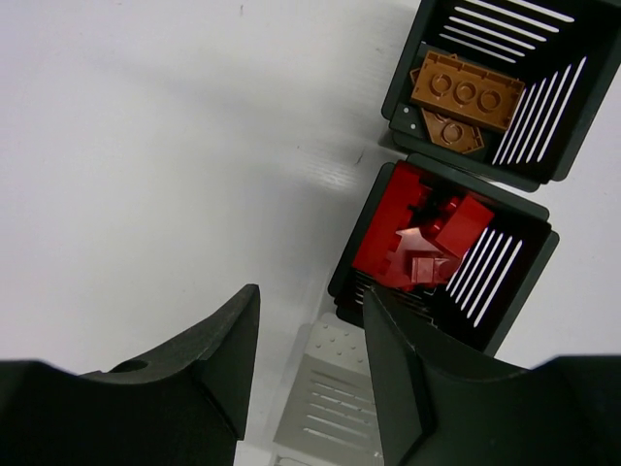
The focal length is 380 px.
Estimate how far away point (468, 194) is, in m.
0.202
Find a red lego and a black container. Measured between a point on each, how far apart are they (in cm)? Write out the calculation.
Red lego: pixel (464, 218), depth ≈ 21.0 cm
Black container: pixel (566, 55), depth ≈ 19.0 cm
Offset in the image plane ≈ 9.2 cm
Depth offset = 21.0 - 19.0 = 2.0 cm
Distance = √(offset in the image plane² + depth offset²) = √(9.2² + 2.0²) = 9.4 cm
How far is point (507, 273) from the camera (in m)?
0.188
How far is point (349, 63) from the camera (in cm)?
26.4
